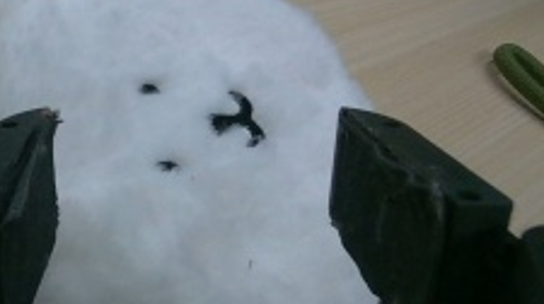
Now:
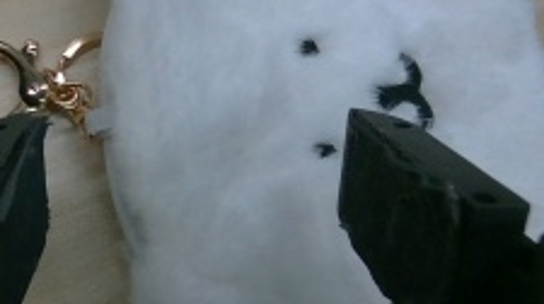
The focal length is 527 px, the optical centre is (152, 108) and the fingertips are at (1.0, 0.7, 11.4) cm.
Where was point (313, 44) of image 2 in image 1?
[152, 86]
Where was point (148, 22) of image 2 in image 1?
out of view
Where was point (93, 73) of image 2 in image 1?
out of view
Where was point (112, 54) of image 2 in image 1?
out of view
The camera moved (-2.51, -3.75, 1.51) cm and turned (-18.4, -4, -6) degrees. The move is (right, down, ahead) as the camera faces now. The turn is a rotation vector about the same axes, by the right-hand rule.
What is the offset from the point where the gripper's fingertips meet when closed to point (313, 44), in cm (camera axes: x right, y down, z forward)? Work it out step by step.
In image 1: (152, 86)
Lens distortion: small
Without the rotation = (152, 86) rotated by (18.4, 4, 6) degrees = (202, -90)
Parallax in y = -90 - 44 = -134 px
Pixels from centre = -90 - 108 = -198 px
Depth = (focal length × move down - pixels from centre × move ahead) / parallax = (527 × (-3.75) - (-198) × 1.51) / (-134) = (-1976.25 - (-298.98)) / (-134) = -1677.27 / (-134) = 12.5 cm
Right of the camera = (x - centre x) × depth / focal length = (313 - 152) × 12.5 / 527 = 3.8 cm
Down from the camera = (y - centre y) × depth / focal length = (44 - 108) × 12.5 / 527 = -1.5 cm
Offset = (right, down, depth) - fingertips = (3.8, -1.5, 12.5) - (1.0, 0.7, 11.4) = (2.8, -2.2, 1.1) cm
Between the fingers? no
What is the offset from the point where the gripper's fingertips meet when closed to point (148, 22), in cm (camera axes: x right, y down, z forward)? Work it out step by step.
In image 1: out of view, so can't triangulate
Depth by eye ≈ 13.0 cm
Right of the camera = (x - centre x) × depth / focal length = (148 - 152) × 13.0 / 527 = -0.1 cm
Down from the camera = (y - centre y) × depth / focal length = (22 - 108) × 13.0 / 527 = -2.1 cm
Offset = (right, down, depth) - fingertips = (-0.1, -2.1, 13.0) - (1.0, 0.7, 11.4) = (-1.1, -2.8, 1.6) cm
Between the fingers? no
